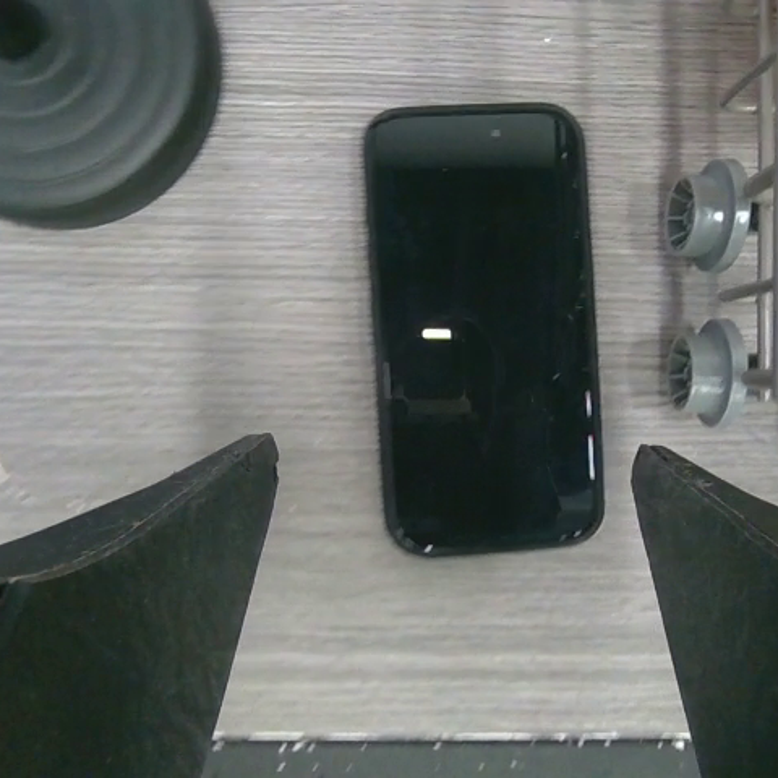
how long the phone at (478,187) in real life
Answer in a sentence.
My estimate is 15.2 cm.

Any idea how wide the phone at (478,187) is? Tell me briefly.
Around 7.5 cm, I'd say.

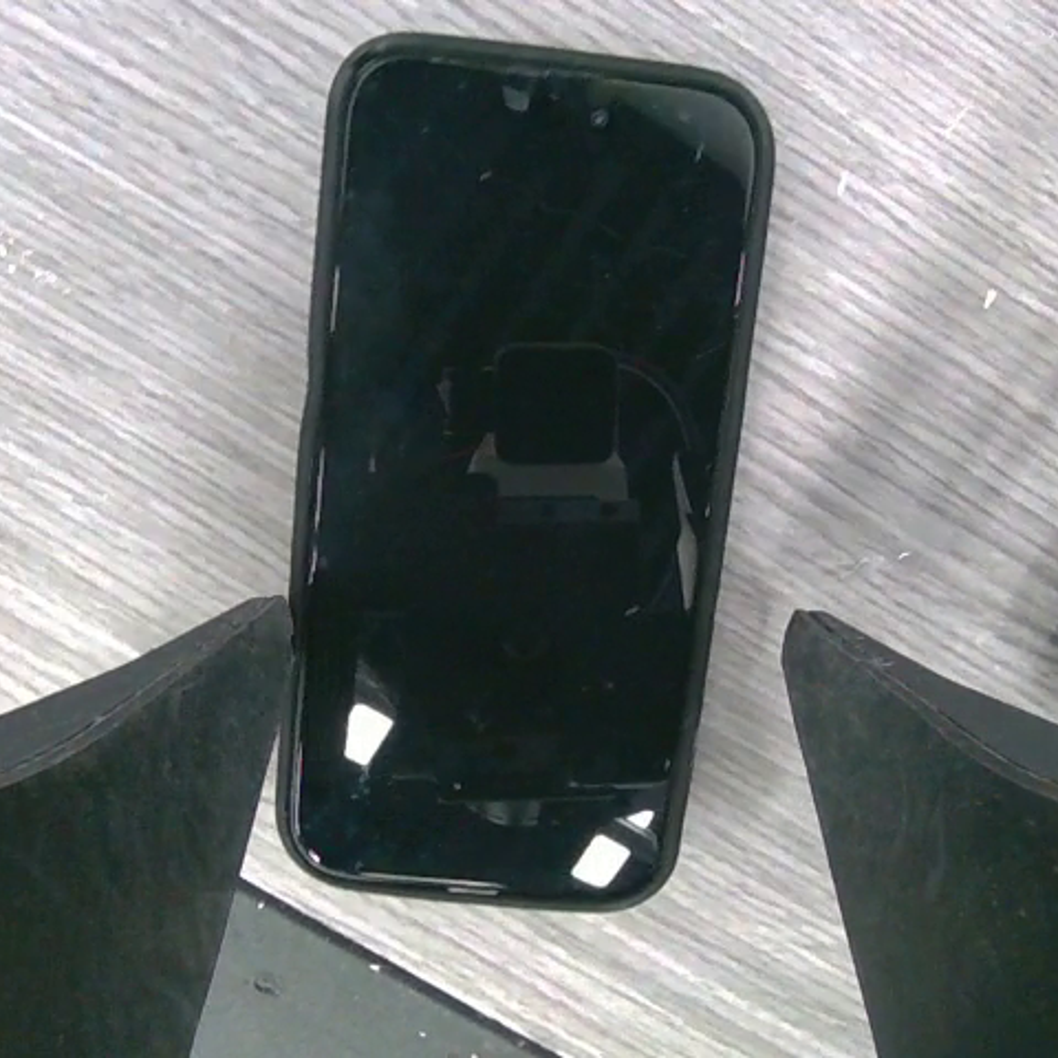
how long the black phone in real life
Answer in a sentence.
My estimate is 15.4 cm.

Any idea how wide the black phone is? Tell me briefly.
Around 7.7 cm, I'd say.

